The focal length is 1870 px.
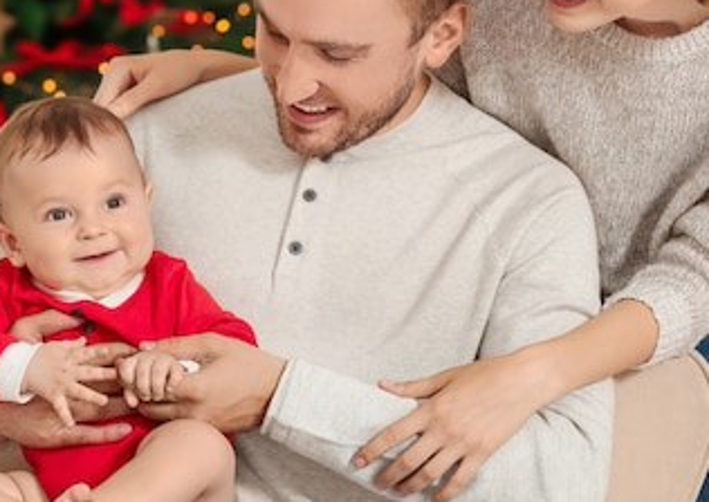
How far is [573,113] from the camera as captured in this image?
2.13m

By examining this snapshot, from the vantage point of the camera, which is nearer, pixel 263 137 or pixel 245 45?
pixel 263 137

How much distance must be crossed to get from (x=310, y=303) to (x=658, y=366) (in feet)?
1.22

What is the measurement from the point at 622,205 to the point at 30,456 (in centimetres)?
74

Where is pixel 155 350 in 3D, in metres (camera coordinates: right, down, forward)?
(-0.19, 0.10, 1.81)

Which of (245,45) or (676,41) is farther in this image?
(245,45)

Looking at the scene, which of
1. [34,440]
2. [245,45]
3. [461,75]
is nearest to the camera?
[34,440]

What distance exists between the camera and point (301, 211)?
202cm

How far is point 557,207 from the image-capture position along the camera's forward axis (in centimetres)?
200

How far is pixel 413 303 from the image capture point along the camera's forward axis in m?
1.99

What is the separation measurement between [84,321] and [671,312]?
0.61 metres

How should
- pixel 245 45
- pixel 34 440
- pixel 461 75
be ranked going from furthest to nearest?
pixel 245 45
pixel 461 75
pixel 34 440

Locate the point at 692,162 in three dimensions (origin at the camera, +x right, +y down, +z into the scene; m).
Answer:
(0.39, -0.10, 2.16)

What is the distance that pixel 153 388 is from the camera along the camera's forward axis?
1.78m

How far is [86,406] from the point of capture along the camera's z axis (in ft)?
5.98

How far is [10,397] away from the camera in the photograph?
1817mm

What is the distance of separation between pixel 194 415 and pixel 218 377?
0.05 m

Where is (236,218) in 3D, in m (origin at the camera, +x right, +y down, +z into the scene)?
(-0.13, -0.04, 2.05)

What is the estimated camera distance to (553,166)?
206 centimetres

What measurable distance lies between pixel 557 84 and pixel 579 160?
91mm

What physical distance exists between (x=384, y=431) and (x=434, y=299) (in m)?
0.22

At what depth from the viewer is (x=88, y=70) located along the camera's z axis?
3.71 m
